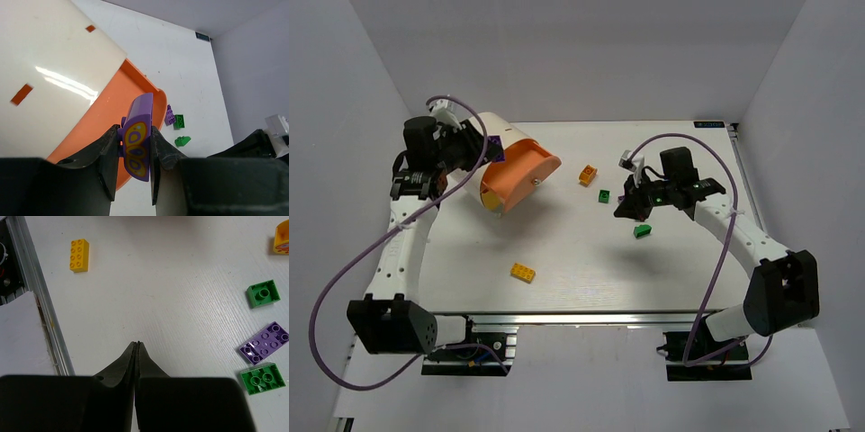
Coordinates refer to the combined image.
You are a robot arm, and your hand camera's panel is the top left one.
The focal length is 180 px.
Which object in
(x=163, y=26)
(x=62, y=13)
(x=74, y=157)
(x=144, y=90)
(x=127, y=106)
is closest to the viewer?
(x=74, y=157)

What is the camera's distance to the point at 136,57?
1.878 feet

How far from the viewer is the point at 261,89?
76.4 cm

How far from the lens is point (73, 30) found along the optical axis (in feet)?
0.65

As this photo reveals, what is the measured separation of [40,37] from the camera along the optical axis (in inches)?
6.76

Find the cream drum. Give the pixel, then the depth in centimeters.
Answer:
[49, 72], 17.2 centimeters

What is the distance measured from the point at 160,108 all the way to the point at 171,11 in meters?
0.50

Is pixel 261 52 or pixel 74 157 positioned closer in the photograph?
pixel 74 157

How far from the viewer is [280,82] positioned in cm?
71.2

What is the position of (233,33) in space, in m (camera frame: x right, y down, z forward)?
(0.444, -0.369, 0.846)

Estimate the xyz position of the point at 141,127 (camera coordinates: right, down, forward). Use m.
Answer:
(0.000, 0.013, 0.122)

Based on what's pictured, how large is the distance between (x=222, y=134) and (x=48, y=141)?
2.455ft

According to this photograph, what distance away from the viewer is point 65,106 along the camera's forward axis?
178mm

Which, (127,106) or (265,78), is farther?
(265,78)

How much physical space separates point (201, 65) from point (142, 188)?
1.878ft

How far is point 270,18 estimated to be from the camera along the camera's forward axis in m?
0.73

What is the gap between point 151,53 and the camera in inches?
24.21

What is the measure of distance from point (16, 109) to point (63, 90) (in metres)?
0.04
